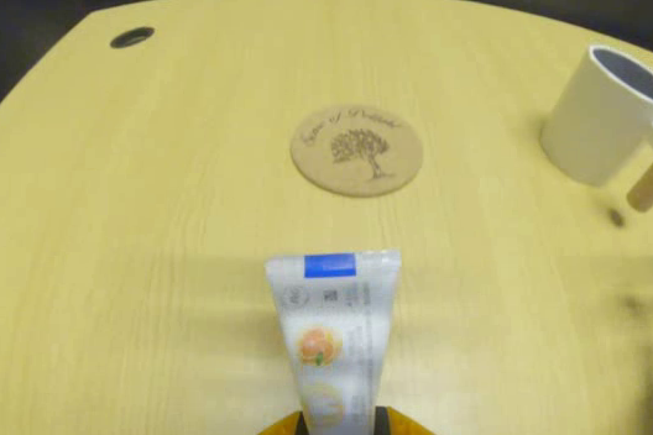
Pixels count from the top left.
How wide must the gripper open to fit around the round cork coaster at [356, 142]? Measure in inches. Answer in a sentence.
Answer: From the image, the width of the round cork coaster at [356, 142] is estimated at 3.8 in.
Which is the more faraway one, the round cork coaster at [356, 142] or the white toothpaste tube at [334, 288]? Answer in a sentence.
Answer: Of the round cork coaster at [356, 142] and the white toothpaste tube at [334, 288], the one with the larger depth is the round cork coaster.
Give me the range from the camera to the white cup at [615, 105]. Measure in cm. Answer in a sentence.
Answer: The distance between the lens and the white cup at [615, 105] is 20.7 cm.
